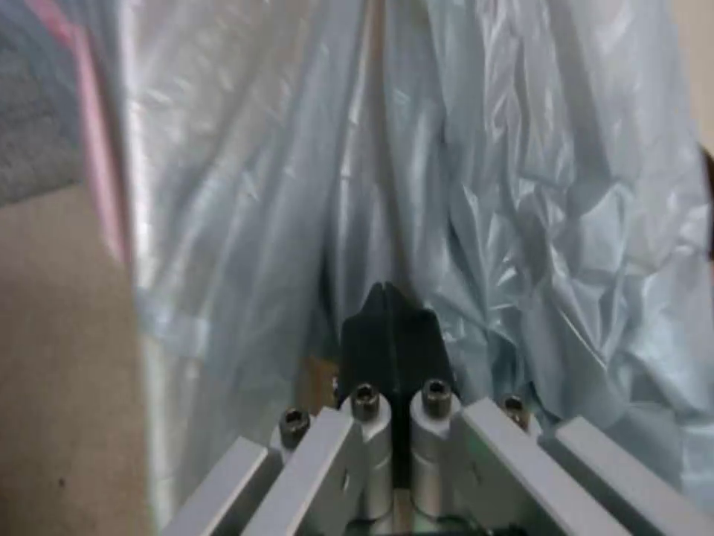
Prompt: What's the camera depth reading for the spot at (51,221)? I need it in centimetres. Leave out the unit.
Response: 42.2

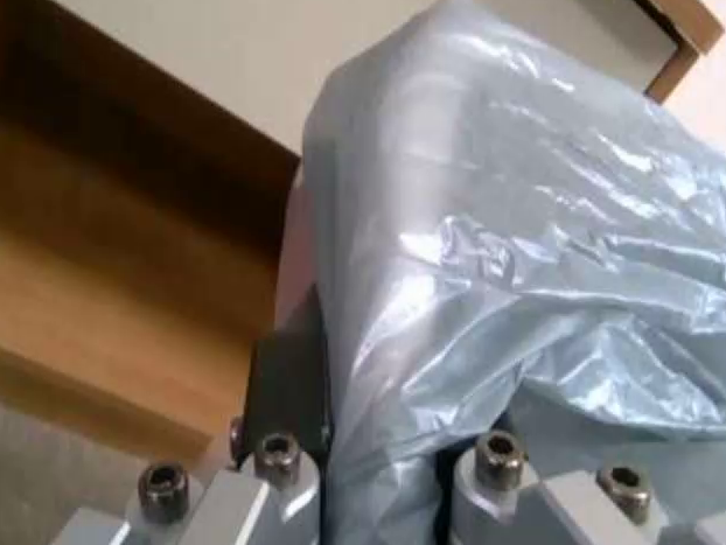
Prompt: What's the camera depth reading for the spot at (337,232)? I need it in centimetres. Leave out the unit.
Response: 12.5

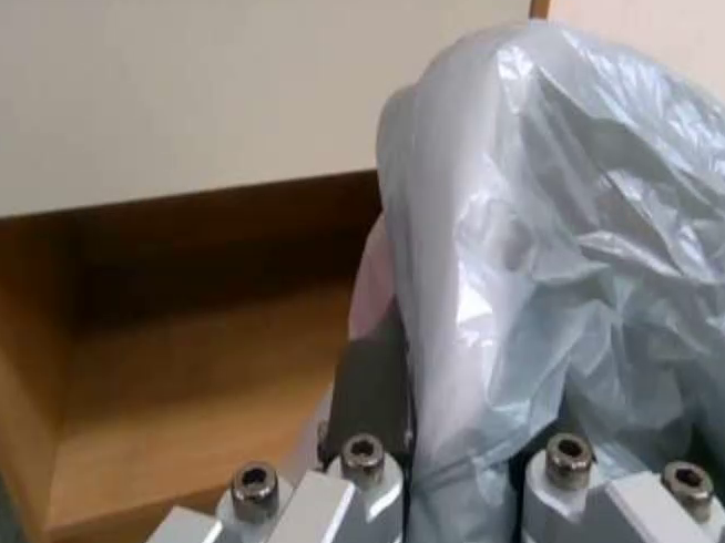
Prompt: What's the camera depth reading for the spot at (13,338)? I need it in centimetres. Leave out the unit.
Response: 42.2

